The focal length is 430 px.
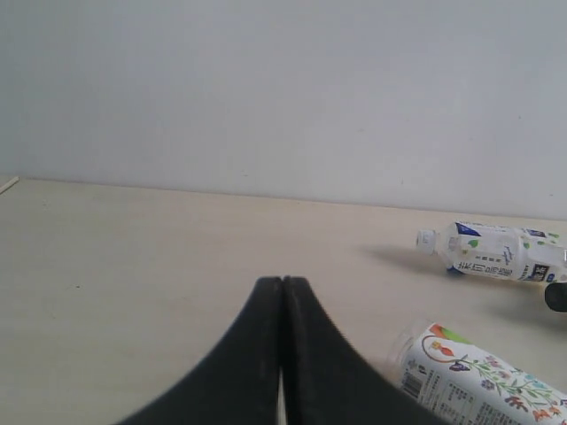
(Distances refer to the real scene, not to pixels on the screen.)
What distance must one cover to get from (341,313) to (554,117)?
0.451m

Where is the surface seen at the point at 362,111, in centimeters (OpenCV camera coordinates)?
(11.8, -11.9, 63.5)

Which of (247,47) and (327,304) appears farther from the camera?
(247,47)

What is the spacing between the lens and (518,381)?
313 mm

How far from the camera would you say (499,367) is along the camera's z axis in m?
0.323

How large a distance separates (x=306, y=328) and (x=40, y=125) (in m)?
0.669

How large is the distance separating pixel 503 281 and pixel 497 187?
0.205 meters

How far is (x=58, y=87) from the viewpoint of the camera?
2.016 feet

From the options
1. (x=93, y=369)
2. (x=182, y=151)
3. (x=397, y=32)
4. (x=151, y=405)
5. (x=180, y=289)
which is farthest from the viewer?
(x=182, y=151)

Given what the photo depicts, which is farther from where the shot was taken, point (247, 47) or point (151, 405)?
point (247, 47)

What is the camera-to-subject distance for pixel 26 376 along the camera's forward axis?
353mm

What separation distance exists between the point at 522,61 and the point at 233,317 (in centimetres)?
51.4

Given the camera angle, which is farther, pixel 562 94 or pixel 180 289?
pixel 562 94

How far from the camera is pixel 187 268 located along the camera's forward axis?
505mm

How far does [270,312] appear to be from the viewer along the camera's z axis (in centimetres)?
9.4

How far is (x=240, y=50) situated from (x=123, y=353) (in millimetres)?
402

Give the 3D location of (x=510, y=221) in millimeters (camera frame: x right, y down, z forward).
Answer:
(368, 47, 709)

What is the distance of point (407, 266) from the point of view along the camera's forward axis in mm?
556

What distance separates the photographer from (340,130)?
0.649 m

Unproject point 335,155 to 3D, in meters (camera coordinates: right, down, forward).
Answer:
(0.082, -0.057, 0.667)

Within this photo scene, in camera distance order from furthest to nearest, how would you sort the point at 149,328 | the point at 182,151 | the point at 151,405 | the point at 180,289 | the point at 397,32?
the point at 182,151 → the point at 397,32 → the point at 180,289 → the point at 149,328 → the point at 151,405

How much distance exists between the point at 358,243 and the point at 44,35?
19.71 inches

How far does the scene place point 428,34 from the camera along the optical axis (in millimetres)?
587
